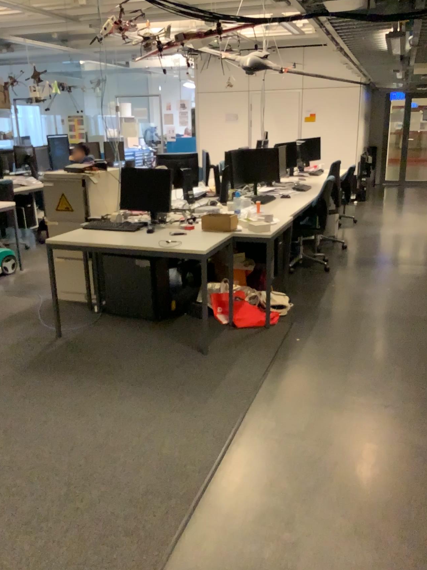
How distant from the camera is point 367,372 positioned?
130 inches

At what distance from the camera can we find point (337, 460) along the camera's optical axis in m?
2.46

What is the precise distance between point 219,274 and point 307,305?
904 mm

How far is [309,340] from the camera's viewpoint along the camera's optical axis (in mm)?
3851

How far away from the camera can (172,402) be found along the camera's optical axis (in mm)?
3008

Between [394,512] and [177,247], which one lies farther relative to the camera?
[177,247]

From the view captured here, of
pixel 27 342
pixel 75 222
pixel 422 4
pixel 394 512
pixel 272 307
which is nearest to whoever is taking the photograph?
pixel 394 512

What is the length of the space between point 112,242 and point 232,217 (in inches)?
39.3

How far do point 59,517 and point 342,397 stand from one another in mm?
1626

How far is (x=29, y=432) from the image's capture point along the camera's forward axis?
2.72 metres

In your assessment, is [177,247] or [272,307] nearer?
[177,247]

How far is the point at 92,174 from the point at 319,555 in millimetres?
3549

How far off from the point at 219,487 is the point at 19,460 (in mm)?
946

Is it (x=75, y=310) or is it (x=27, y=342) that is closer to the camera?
(x=27, y=342)

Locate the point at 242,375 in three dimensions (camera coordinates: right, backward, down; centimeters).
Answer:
(18, -333, 56)

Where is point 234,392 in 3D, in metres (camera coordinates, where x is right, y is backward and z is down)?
(0.12, -3.11, 0.62)

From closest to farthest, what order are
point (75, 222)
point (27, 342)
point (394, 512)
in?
point (394, 512) → point (27, 342) → point (75, 222)

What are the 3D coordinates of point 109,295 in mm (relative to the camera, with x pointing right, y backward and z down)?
(-842, -4372, 81)

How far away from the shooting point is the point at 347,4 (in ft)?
9.61

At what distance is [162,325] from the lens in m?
4.16

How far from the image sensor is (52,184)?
4.45 metres

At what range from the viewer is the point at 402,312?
170 inches

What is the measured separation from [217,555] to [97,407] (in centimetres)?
125
